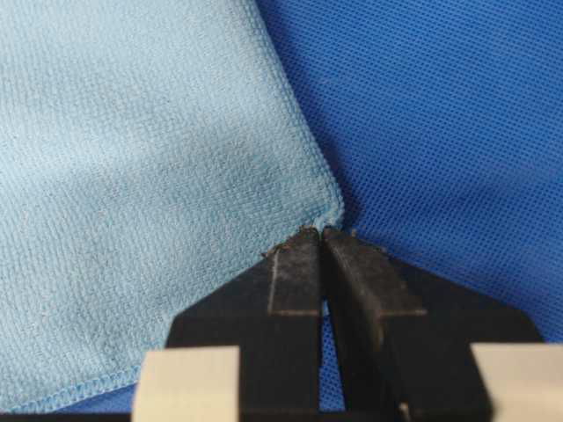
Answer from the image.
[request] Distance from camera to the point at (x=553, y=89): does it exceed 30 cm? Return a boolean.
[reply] False
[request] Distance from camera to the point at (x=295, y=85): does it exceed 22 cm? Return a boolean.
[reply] False
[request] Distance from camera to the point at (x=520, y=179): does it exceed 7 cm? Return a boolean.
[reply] True
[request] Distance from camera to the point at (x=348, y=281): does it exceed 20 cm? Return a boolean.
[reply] False
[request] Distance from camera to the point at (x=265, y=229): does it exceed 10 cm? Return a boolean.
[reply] True
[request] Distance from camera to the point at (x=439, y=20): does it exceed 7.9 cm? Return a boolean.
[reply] True
